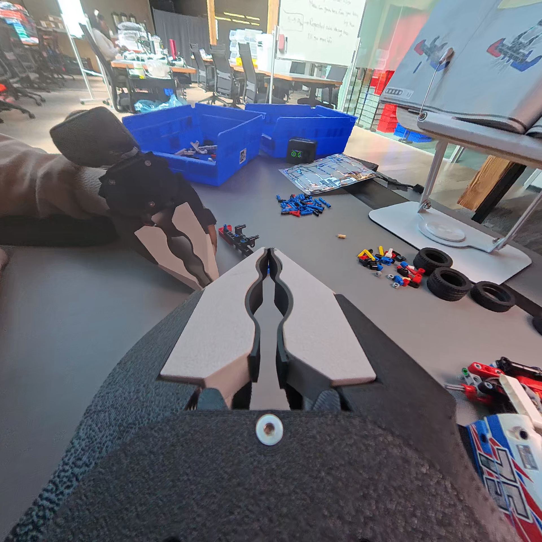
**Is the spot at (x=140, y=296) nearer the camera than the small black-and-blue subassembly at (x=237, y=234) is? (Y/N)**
Y.

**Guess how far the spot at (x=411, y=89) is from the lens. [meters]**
0.363 m.

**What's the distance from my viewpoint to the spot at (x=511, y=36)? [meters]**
0.269 m.

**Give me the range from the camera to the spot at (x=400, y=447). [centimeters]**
4.7 cm.

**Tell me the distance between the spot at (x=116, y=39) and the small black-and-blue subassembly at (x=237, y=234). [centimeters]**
595.7 cm.

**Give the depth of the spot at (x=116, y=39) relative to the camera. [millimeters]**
3926 mm.

